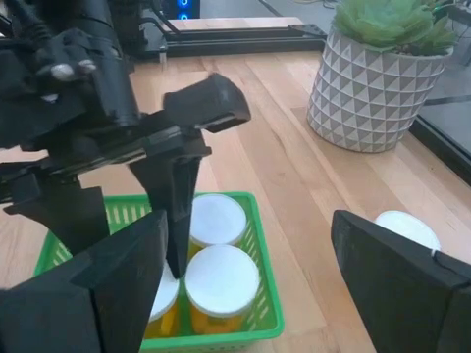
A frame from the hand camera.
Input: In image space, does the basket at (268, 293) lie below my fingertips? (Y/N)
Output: Y
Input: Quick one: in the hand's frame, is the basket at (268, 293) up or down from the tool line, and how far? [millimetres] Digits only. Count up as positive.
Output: -81
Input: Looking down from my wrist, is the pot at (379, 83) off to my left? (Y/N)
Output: N
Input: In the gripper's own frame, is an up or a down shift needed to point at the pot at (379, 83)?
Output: up
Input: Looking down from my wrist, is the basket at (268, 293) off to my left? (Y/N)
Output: N
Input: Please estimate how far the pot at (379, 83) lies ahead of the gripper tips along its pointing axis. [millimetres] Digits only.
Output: 252
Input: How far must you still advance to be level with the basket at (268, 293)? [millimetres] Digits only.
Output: 62
